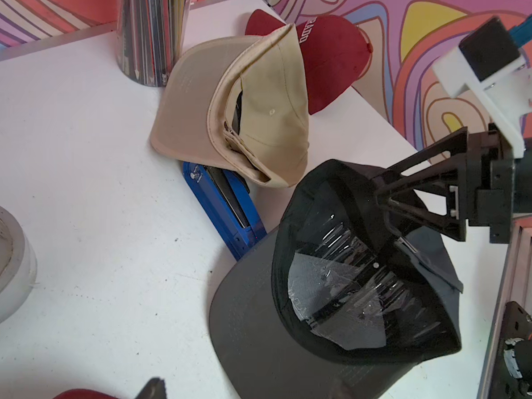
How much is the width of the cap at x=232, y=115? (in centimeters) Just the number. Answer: 21.2
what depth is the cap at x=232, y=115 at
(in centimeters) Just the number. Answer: 38.4
